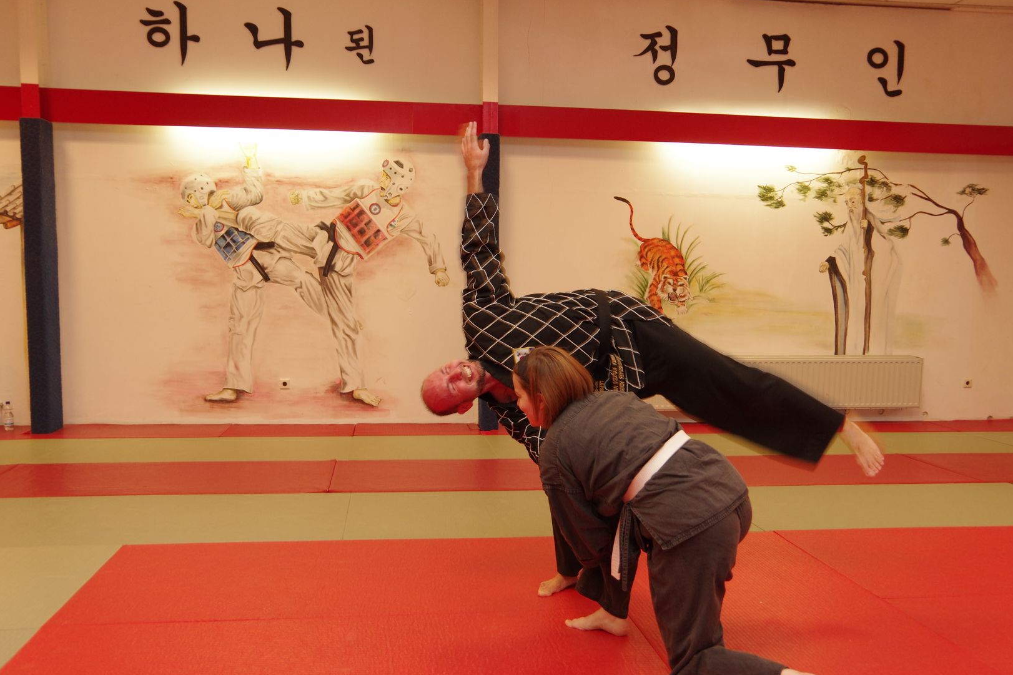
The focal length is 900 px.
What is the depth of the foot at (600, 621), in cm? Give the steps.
Opposite edges: (565, 621), (628, 630)
Physical size ≈ 22.1 cm
Size in the image = sqrt((628 - 565)^2 + (630 - 621)^2) = 64 px
Distance from the camera = focal length * physical size / size in the image = 900 * 22.1 / 64 = 310.8 cm
